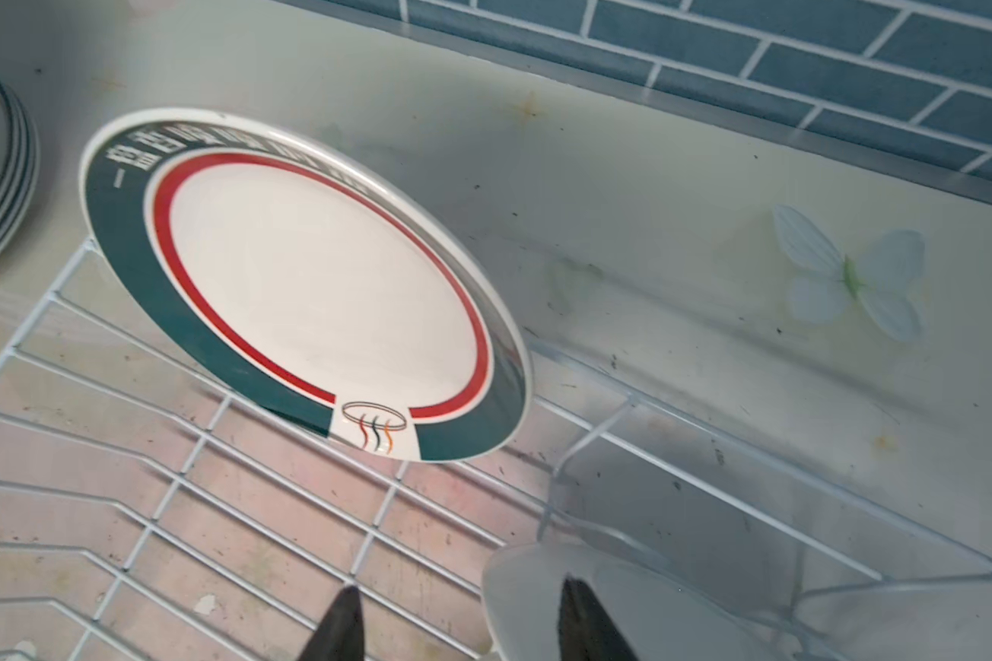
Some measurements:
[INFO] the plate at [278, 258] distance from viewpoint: 22cm
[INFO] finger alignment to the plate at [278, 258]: left: 7cm, then up: 1cm
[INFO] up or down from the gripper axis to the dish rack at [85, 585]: down
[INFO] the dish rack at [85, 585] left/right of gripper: left
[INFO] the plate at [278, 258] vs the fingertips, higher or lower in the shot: higher
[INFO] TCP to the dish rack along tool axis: 14cm
